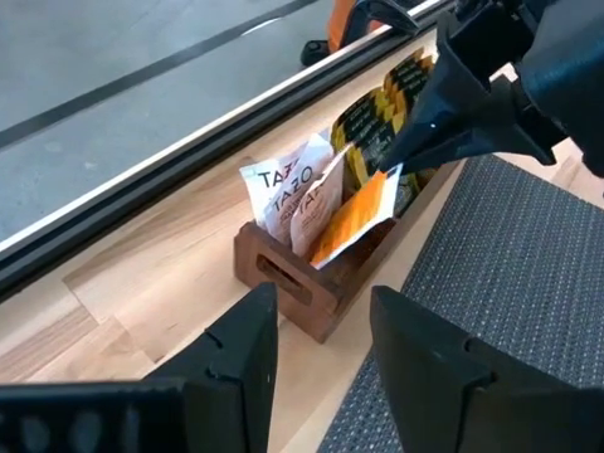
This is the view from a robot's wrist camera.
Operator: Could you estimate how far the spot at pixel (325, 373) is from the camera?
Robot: Looking through the camera, the spot at pixel (325, 373) is about 0.259 m away.
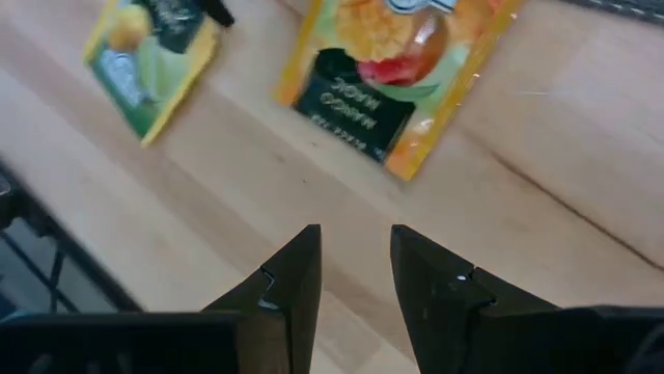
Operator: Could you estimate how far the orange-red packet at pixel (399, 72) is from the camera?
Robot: Looking through the camera, the orange-red packet at pixel (399, 72) is about 0.116 m away.
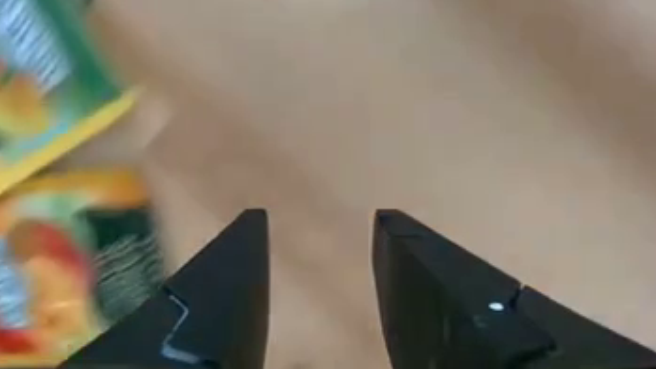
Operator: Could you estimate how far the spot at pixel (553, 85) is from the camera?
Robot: Looking through the camera, the spot at pixel (553, 85) is about 0.137 m away.
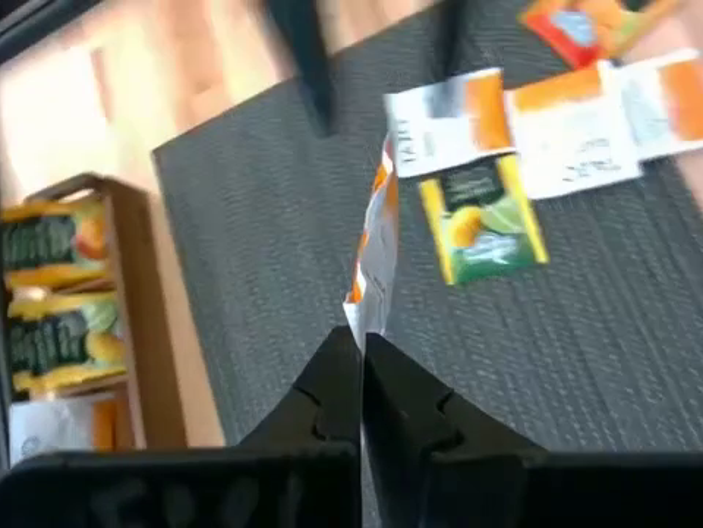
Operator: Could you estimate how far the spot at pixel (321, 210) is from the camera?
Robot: Looking through the camera, the spot at pixel (321, 210) is about 0.367 m away.
